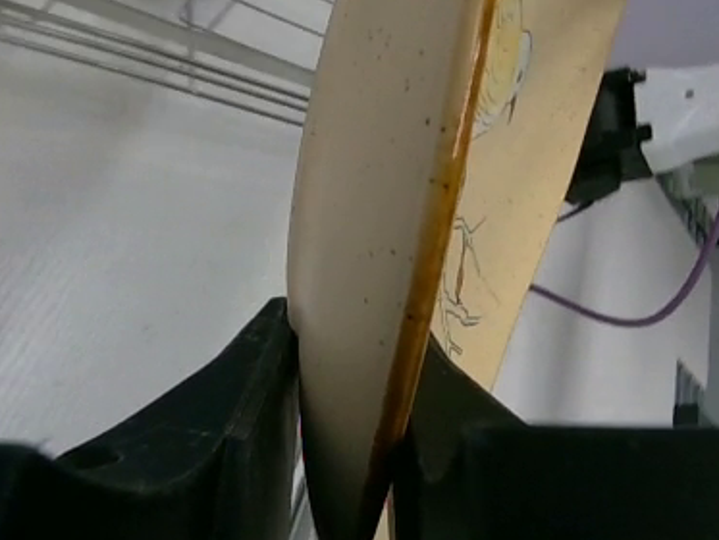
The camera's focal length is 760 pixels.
**Question:** What's the as-the-crow-flies distance from the spot at [116, 10] to the spot at [459, 402] in mm?
**Answer:** 387

**Question:** How far from the camera would you say the spot at [147, 145] is in mm?
**Answer:** 417

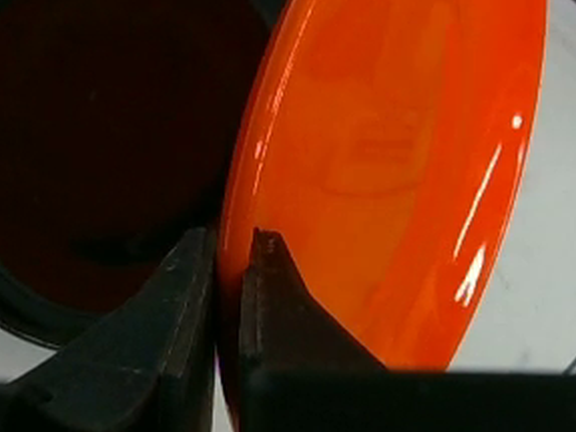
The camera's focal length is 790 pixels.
**Question:** What's the as-the-crow-flies distance from the spot at [5, 151] to the spot at [135, 19] in mm?
**Answer:** 60

**Question:** How far from the camera would you say the spot at [388, 270] is in mm?
**Answer:** 221

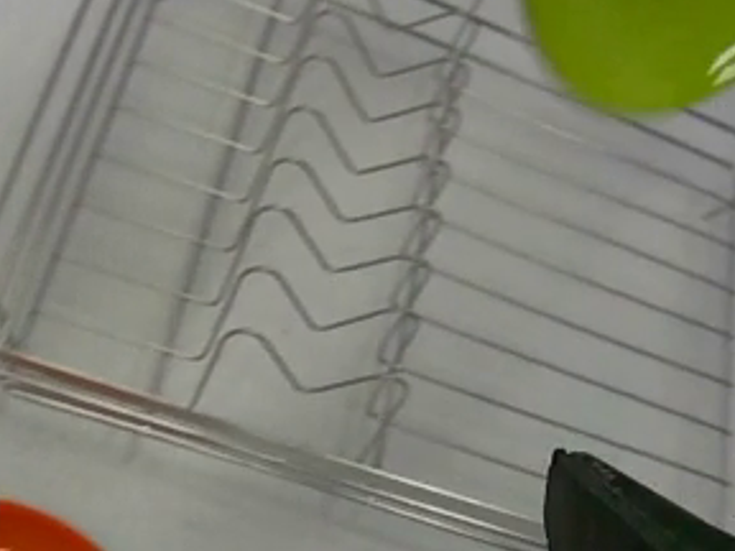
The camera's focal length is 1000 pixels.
**Question:** What's the as-the-crow-flies distance from the spot at [475, 485] to the spot at [6, 299] in mm?
**Answer:** 246

**Question:** How far from the camera would you say the spot at [123, 276] is in mm?
**Answer:** 480

